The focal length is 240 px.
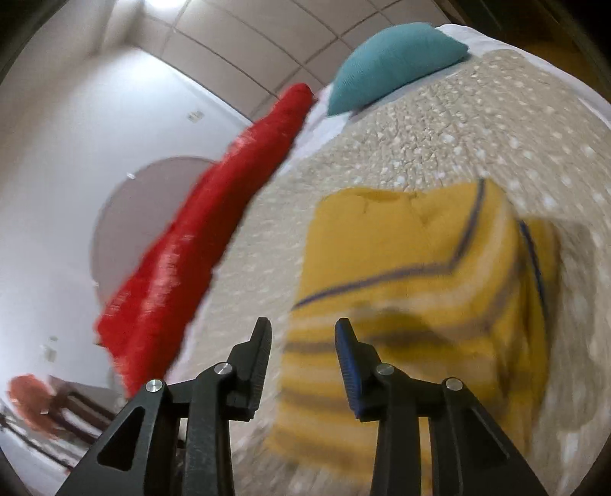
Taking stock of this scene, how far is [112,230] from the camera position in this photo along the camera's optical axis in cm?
113.9

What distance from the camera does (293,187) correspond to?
1.744 feet

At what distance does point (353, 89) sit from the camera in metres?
0.466

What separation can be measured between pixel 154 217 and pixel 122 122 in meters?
0.945

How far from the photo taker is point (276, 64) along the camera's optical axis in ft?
4.686

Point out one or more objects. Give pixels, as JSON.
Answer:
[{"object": "sweater", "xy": [420, 267]}]

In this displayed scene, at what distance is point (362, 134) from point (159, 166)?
62.24 inches

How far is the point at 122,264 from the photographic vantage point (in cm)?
117.0

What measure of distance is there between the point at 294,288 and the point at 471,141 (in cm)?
30.0

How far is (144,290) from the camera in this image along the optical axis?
0.843m

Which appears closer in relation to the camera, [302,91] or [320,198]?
[320,198]

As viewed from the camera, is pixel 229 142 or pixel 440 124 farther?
pixel 229 142

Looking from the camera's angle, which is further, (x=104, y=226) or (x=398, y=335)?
(x=104, y=226)

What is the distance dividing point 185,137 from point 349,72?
1667 millimetres

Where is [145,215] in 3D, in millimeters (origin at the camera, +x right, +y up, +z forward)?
(-1040, 315, 1303)

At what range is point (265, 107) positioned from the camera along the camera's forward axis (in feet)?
6.030

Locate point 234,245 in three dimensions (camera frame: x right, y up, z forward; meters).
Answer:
(-0.188, 0.049, 0.647)

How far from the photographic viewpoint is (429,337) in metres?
0.135
